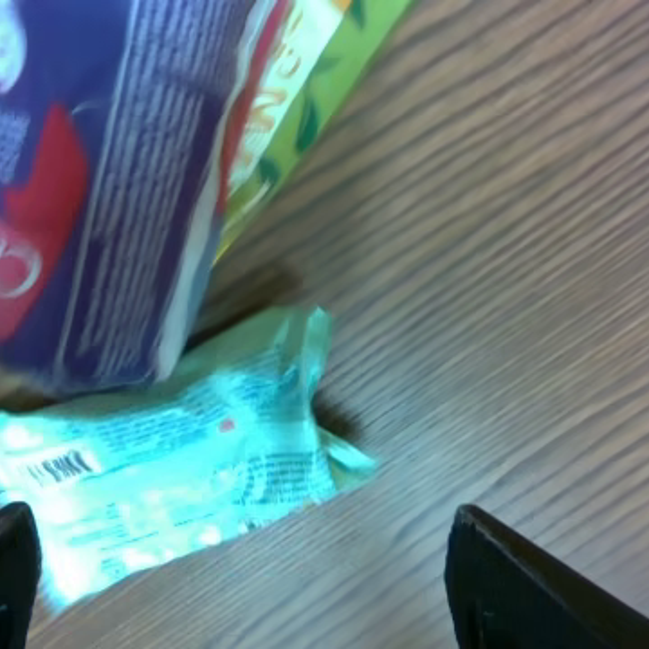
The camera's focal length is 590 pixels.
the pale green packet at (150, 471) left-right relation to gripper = Left.
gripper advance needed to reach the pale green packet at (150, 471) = 90 mm.
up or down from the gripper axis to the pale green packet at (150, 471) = Down.
